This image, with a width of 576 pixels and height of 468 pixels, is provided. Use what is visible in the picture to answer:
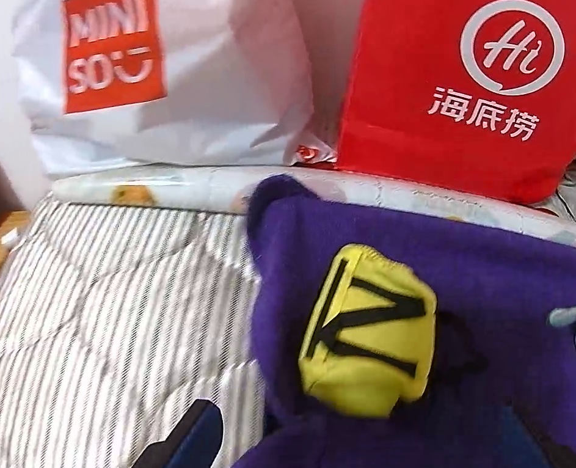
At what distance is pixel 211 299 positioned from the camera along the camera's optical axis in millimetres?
248

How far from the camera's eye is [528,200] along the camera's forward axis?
1.066 ft

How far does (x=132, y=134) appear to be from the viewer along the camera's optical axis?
24.9 cm

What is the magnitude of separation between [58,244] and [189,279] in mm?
129

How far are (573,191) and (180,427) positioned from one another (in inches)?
17.31

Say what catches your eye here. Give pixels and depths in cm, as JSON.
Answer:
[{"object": "yellow fabric pouch", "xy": [366, 330], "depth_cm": 20.7}, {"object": "purple cloth", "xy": [488, 428], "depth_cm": 18.6}]

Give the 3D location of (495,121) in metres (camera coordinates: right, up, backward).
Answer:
(0.167, 0.102, -0.273)

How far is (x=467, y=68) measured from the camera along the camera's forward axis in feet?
0.806

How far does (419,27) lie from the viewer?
23.3 cm

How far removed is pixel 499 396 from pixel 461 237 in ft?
0.393

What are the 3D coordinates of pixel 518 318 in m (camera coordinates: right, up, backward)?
(0.174, -0.060, -0.242)

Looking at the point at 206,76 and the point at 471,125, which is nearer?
the point at 206,76

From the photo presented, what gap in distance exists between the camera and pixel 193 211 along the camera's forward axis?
0.302 meters

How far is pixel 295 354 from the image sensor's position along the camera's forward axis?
0.200 m

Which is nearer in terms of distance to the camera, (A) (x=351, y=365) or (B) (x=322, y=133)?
(A) (x=351, y=365)

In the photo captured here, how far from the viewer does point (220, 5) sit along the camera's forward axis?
0.618ft

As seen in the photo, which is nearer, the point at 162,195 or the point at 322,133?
the point at 162,195

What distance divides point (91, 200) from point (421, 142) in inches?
11.17
